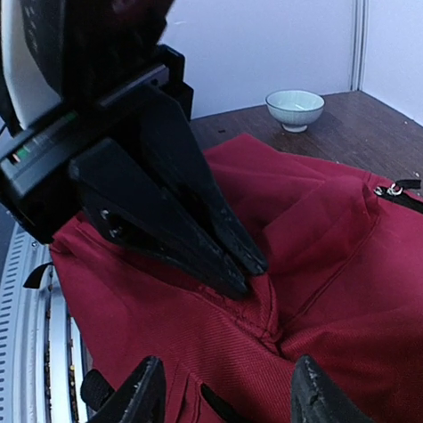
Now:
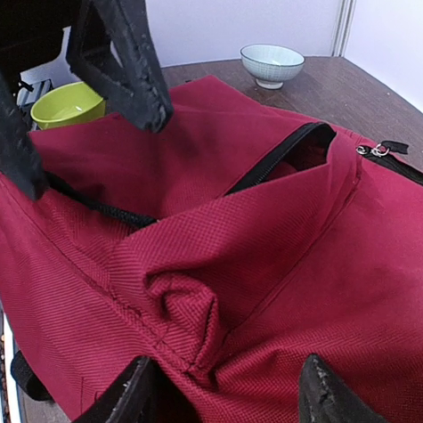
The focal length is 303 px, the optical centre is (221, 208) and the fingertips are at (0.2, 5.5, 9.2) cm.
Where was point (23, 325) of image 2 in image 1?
[101, 341]
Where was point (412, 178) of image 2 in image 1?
out of view
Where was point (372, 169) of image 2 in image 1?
[389, 207]
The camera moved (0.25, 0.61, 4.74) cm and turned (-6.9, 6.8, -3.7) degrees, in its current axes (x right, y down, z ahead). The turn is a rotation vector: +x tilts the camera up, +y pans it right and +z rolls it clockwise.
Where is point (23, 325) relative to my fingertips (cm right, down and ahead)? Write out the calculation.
Match in image 1: (101, 341)
Lens distortion: too large to triangulate
Depth ~ 13.4 cm
Right of the camera ~ -11.0 cm
Down from the camera ~ 6.5 cm
From the fingertips = (right, down, depth) - fingertips = (-11.0, 6.5, 13.4) - (0.2, 5.5, 9.2) = (-11.2, 1.0, 4.2) cm
Between the fingers? no
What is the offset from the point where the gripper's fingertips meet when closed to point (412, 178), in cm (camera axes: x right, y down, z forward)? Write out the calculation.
Match in image 1: out of view, so can't triangulate
Depth ~ 23.5 cm
Right of the camera ~ 17.3 cm
Down from the camera ~ -2.7 cm
From the fingertips = (right, down, depth) - fingertips = (17.3, -2.7, 23.5) - (0.2, 5.5, 9.2) = (17.1, -8.2, 14.3) cm
Between the fingers? no
